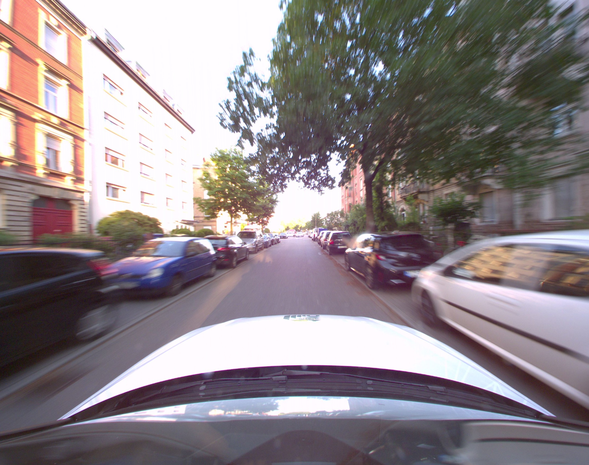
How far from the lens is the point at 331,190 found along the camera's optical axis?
1371cm

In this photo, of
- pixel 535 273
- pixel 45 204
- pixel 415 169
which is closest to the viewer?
pixel 535 273

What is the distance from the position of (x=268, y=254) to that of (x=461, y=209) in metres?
12.4

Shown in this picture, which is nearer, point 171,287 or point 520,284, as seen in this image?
point 520,284

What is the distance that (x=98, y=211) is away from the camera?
16.8 metres

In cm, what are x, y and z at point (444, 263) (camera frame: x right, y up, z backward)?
(208, -46, -314)

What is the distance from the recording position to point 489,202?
1389cm

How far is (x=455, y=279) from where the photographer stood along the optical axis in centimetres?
284

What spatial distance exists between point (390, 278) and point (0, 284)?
634 cm

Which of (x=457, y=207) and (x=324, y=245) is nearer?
(x=457, y=207)

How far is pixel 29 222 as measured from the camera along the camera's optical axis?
12.4 m

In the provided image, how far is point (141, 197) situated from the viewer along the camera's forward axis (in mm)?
21456

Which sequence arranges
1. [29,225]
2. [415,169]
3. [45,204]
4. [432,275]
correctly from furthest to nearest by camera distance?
[45,204] > [29,225] > [415,169] > [432,275]

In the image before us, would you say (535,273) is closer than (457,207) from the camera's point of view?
Yes

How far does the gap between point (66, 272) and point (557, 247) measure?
18.6 feet

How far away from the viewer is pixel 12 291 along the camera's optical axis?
2455 mm

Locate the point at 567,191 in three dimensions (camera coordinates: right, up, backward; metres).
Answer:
(11.76, 1.71, -9.63)

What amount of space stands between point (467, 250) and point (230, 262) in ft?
27.7

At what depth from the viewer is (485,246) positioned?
2513 millimetres

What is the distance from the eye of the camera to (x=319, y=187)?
1404 centimetres

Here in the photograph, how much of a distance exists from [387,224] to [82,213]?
68.4 feet

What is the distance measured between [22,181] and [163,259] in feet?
45.4

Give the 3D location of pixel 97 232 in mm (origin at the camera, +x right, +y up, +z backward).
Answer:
(-14245, -108, -15635)
